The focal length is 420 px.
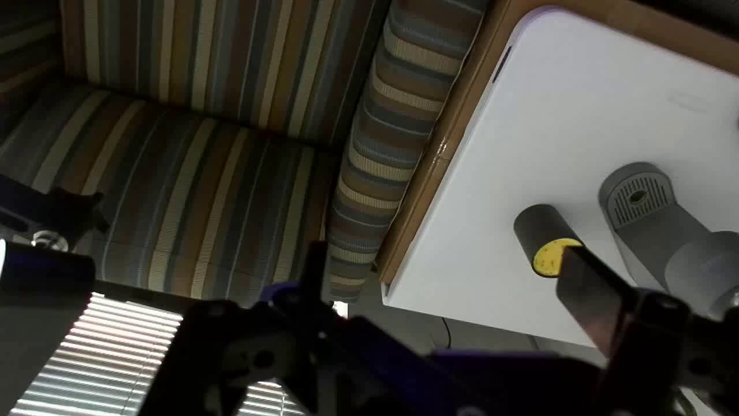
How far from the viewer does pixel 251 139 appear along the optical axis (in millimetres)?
913

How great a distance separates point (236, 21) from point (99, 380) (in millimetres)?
902

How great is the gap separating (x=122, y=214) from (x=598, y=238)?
886 mm

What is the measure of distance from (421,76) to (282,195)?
356 mm

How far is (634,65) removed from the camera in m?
0.64

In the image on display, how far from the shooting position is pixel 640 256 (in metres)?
0.70

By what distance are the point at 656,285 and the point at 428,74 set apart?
1.720ft

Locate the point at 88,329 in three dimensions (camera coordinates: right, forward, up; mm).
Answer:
(-708, 1068, -300)

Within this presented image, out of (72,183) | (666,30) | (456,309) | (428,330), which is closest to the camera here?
(666,30)

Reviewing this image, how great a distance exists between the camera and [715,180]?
0.76 metres

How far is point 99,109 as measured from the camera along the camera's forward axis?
2.770 ft

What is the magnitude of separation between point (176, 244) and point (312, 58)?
45.3cm

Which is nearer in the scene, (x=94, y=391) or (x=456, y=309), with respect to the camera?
(x=456, y=309)

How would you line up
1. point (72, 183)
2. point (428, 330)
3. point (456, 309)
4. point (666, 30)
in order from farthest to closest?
point (428, 330) > point (456, 309) > point (72, 183) > point (666, 30)

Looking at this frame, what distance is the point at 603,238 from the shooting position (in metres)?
0.82

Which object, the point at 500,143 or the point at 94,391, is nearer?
the point at 500,143

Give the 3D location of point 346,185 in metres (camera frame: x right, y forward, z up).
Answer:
(-0.045, 0.830, 0.049)

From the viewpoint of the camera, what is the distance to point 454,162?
28.93 inches

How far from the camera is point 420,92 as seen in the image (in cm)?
71.2

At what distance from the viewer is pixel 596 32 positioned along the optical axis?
60.9 centimetres

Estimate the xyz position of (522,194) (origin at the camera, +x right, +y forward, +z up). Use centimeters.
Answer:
(27.4, 76.1, 2.8)

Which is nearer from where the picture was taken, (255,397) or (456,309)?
(456,309)

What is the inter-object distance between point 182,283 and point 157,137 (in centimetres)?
29.6
